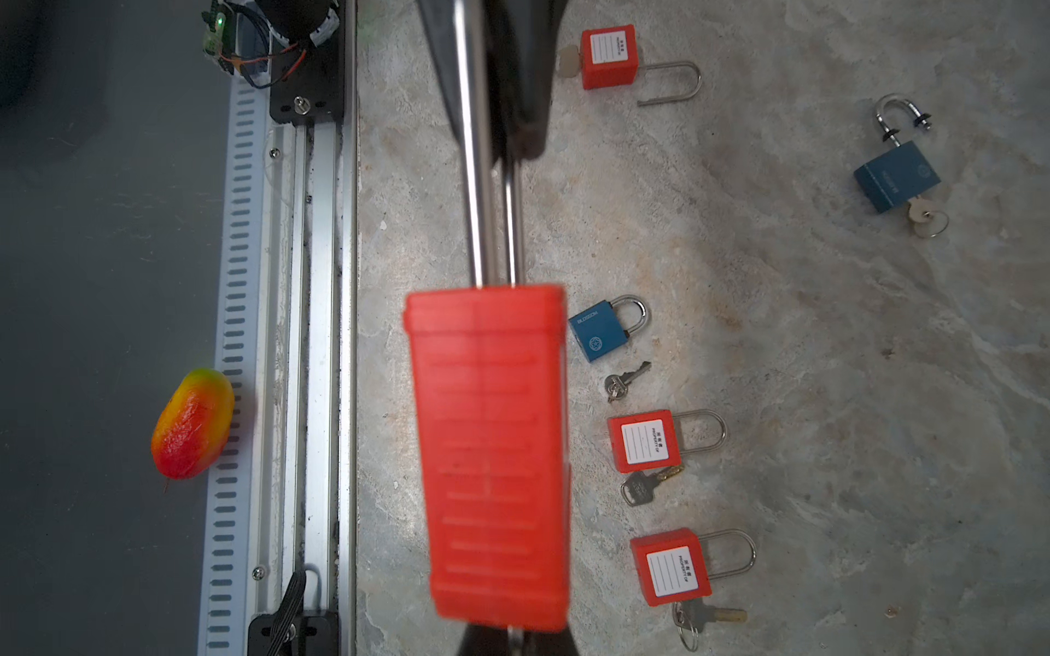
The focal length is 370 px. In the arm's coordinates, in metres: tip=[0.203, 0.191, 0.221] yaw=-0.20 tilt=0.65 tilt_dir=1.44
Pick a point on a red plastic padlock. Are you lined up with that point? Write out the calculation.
Red plastic padlock: pixel (512, 584)
Spot straight below the gripper: (517, 466)
Gap right in the image ≈ 0.005 m
Gap up in the image ≈ 0.012 m (as if seen from straight overhead; perspective puts the point's pixel below the landing spot)
Image right, in the arm's axes = (cos(yaw), sin(yaw)) = (cos(-0.20), sin(-0.20)) = (0.980, -0.199)
Image up, in the arm's axes = (-sin(yaw), cos(yaw)) = (0.199, 0.980)
Move = gap right × image right + gap up × image up = 0.005 × (0.980, -0.199) + 0.012 × (0.199, 0.980) = (0.007, 0.011) m
Goal = tip + move = (0.203, 0.191) + (0.007, 0.011) = (0.210, 0.202) m
Distance to move = √(0.007² + 0.011²) = 0.013 m
Lined up (within 0.02 m)? 0.013 < 0.02, so yes
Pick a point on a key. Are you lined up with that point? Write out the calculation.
Key: pixel (636, 490)
Spot straight below the gripper: (517, 466)
Gap right in the image ≈ 0.093 m
Gap up in the image ≈ -0.017 m
Image right, in the arm's axes = (cos(yaw), sin(yaw)) = (cos(-0.20), sin(-0.20)) = (0.980, -0.199)
Image up, in the arm's axes = (-sin(yaw), cos(yaw)) = (0.199, 0.980)
Move = gap right × image right + gap up × image up = 0.093 × (0.980, -0.199) + (-0.017) × (0.199, 0.980) = (0.088, -0.035) m
Goal = tip + move = (0.203, 0.191) + (0.088, -0.035) = (0.291, 0.156) m
Distance to move = √(0.088² + (-0.035)²) = 0.095 m
Lined up (within 0.02 m)? 0.095 ≥ 0.02, so no
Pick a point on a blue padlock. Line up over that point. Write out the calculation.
Blue padlock: pixel (599, 333)
Spot straight below the gripper: (517, 466)
Gap right in the image ≈ 0.068 m
Gap up in the image ≈ 0.098 m
Image right, in the arm's axes = (cos(yaw), sin(yaw)) = (cos(-0.20), sin(-0.20)) = (0.980, -0.199)
Image up, in the arm's axes = (-sin(yaw), cos(yaw)) = (0.199, 0.980)
Move = gap right × image right + gap up × image up = 0.068 × (0.980, -0.199) + 0.098 × (0.199, 0.980) = (0.086, 0.083) m
Goal = tip + move = (0.203, 0.191) + (0.086, 0.083) = (0.289, 0.274) m
Distance to move = √(0.086² + 0.083²) = 0.120 m
Lined up before moving (within 0.02 m)? 0.120 ≥ 0.02, so no
